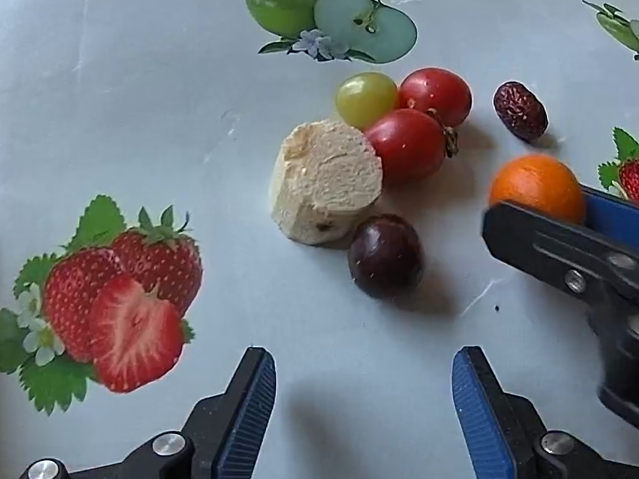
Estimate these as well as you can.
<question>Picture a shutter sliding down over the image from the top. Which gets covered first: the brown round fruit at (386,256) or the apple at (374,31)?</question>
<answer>the apple</answer>
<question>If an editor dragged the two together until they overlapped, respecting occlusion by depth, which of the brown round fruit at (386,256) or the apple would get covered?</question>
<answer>the apple</answer>
